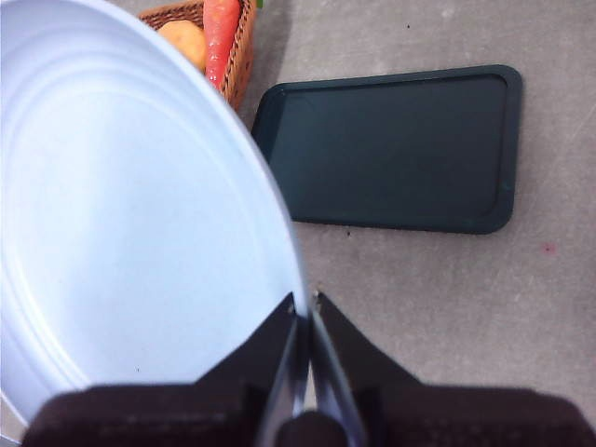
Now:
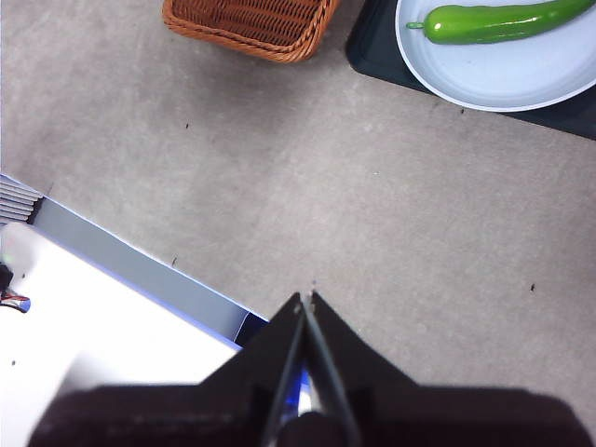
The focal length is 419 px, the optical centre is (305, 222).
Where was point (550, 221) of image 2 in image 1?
[457, 325]
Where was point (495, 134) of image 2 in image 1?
[383, 248]
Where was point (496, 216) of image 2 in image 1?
[405, 332]
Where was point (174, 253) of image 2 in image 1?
out of view
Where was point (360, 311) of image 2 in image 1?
out of view
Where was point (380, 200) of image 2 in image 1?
hidden
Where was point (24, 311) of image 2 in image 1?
out of view
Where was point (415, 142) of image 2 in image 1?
[313, 272]
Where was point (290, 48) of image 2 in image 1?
hidden
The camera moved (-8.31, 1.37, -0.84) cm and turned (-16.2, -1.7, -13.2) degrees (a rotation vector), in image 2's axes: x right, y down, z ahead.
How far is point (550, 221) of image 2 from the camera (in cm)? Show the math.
Match in image 1: (457, 325)
Lens distortion: small
Corrected for the turn = (457, 325) rotated by (16.2, 1.7, 13.2) degrees = (451, 238)
Parallax in x = 451 − 550 = -99 px
Pixels from centre = 451 − 305 = 146 px
Depth = (focal length × move right − pixels from centre × move ahead) / parallax = (419 × (-8.31) − 146 × (-0.84)) / (-99) = (-3481.89 − (-122.64)) / (-99) = -3359.25 / (-99) = 33.9 cm
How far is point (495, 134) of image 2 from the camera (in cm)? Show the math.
Match in image 1: (383, 248)
Lens distortion: small
Corrected for the turn = (383, 248) rotated by (16.2, 1.7, 13.2) degrees = (403, 148)
Parallax in x = 403 − 495 = -92 px
Pixels from centre = 403 − 305 = 98 px
Depth = (focal length × move right − pixels from centre × move ahead) / parallax = (419 × (-8.31) − 98 × (-0.84)) / (-92) = (-3481.89 − (-82.32)) / (-92) = -3399.57 / (-92) = 37.0 cm
